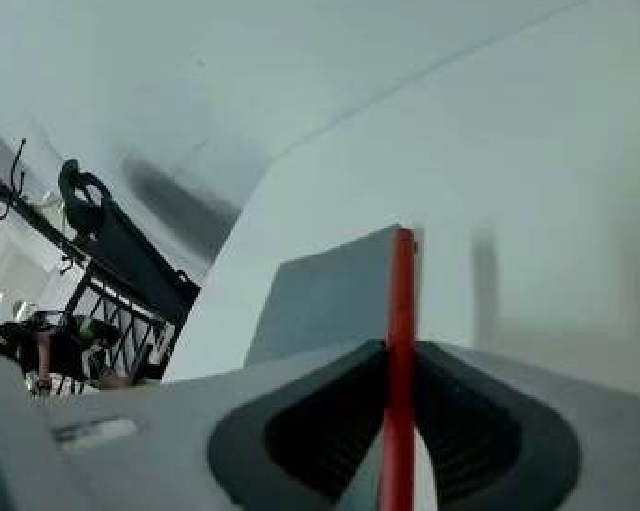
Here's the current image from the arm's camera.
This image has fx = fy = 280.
For the point at (383, 112) and the point at (599, 161), whose distance to the camera is larger? The point at (383, 112), by depth.
What is the depth value of the point at (415, 0)? It's roughly 27.5 cm from the lens.
Which sits further from the lens, the point at (230, 357) or the point at (288, 28)? The farther one is the point at (288, 28).
Pick the farther one: the point at (267, 332) or the point at (301, 239). The point at (301, 239) is the more distant one.
Give the 3D distance separating the point at (599, 161) and the point at (267, 332). approx 30.6 cm
